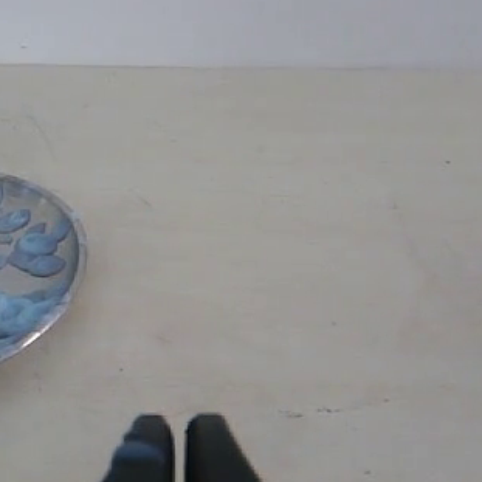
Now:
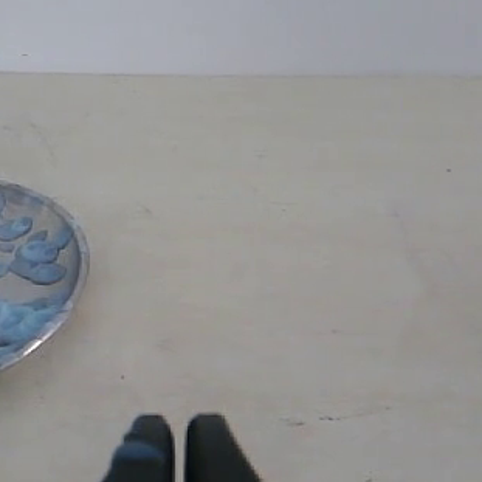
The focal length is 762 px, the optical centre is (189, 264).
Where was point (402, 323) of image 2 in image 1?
[401, 315]
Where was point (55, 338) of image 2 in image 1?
[53, 330]
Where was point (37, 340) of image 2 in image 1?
[36, 332]
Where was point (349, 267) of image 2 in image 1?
[348, 259]
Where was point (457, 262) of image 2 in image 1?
[457, 255]
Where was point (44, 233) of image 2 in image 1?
[42, 225]
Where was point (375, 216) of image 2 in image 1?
[374, 208]
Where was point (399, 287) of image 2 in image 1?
[398, 280]
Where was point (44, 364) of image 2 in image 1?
[42, 357]
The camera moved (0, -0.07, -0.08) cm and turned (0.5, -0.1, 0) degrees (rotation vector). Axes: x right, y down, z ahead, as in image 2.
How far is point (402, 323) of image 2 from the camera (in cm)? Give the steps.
Same point in image 1: (401, 315)
Lens distortion: small
Corrected for the turn = (401, 315) rotated by (-0.5, 0.1, 0) degrees = (403, 322)
Disparity in x = 403 - 402 = 1 px, too small to triangulate
Depth by eye ~ 39.4 cm
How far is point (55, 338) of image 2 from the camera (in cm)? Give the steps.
Same point in image 1: (53, 330)
Lens distortion: small
Corrected for the turn = (53, 330) rotated by (-0.5, 0.1, 0) degrees = (54, 337)
Disparity in x = 54 - 55 = -1 px, too small to triangulate
Depth by eye ~ 38.7 cm
